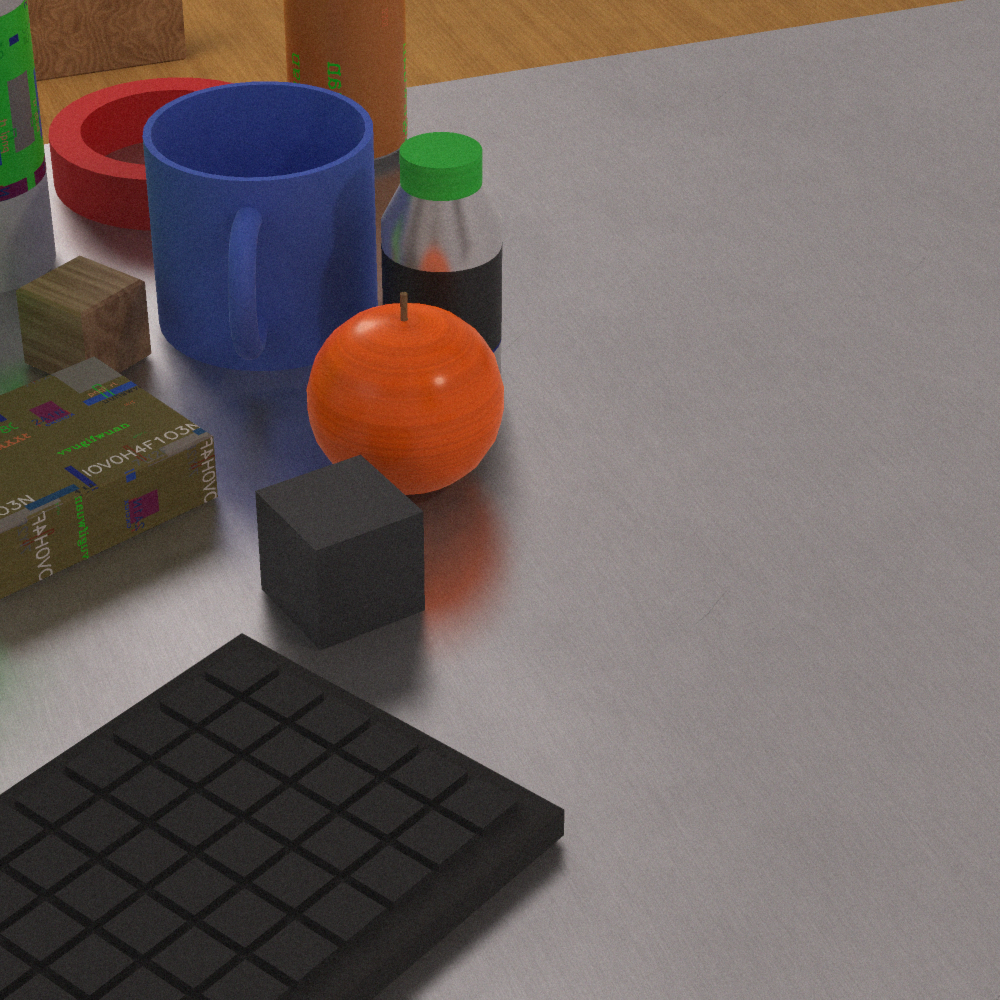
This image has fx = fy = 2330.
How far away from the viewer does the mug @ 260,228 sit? From the look of it, the mug @ 260,228 is 858 mm from the camera.
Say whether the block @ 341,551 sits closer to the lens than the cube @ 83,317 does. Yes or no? yes
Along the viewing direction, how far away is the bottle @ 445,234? Measured from the camera, the bottle @ 445,234 is 838 mm away.
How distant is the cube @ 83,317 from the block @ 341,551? Taking depth into account, the block @ 341,551 and the cube @ 83,317 are 184 mm apart.
